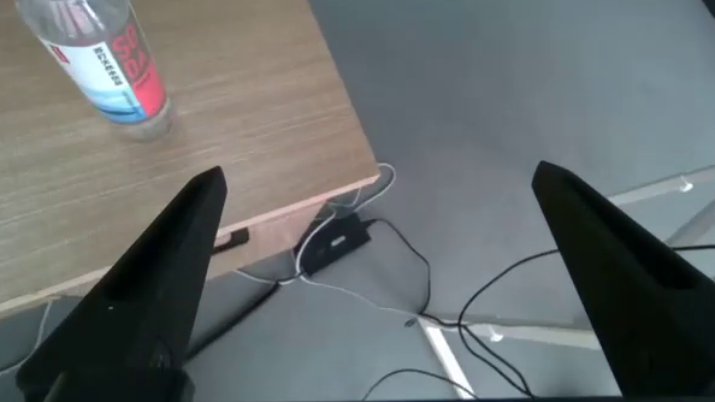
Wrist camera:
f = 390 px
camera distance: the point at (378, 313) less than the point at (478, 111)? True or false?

true

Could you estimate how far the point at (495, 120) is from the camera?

1404 millimetres

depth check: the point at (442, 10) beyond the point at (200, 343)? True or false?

true

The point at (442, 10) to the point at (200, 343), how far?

1382 millimetres

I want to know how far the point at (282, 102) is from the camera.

426 millimetres

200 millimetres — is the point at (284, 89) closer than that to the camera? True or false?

false

